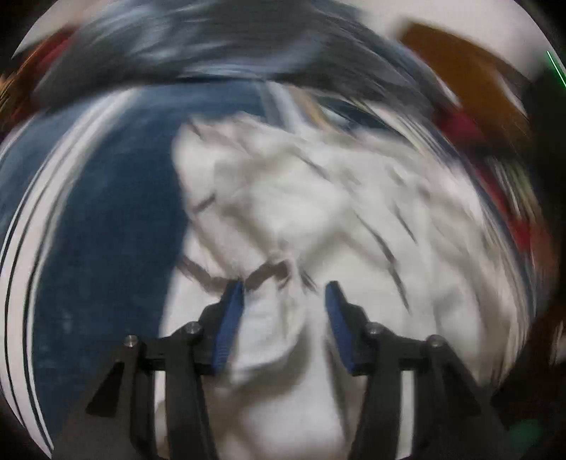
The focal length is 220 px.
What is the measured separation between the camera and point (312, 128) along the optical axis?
0.934 ft

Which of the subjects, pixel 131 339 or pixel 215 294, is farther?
pixel 215 294

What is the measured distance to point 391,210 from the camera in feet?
0.694

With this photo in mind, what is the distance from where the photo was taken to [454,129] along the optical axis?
569 millimetres

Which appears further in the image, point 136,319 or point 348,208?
point 348,208

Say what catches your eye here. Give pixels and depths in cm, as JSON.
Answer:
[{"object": "white garment", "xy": [301, 212], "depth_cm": 17.3}]

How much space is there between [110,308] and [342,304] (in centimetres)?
15.2

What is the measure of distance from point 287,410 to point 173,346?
8.5 cm

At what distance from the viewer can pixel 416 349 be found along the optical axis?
6.4 centimetres

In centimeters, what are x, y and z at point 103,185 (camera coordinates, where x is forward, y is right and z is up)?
(16.3, -18.5, 4.9)

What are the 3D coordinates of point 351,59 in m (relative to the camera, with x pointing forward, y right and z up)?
(0.394, 0.172, 0.432)

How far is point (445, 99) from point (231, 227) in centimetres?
91.6

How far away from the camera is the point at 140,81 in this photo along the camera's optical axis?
30.6 cm

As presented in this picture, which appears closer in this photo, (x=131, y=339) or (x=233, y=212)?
(x=131, y=339)

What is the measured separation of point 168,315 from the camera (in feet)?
0.398

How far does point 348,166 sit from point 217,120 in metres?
0.179

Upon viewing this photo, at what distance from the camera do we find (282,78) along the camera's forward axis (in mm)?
395

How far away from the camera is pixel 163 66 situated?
0.292m
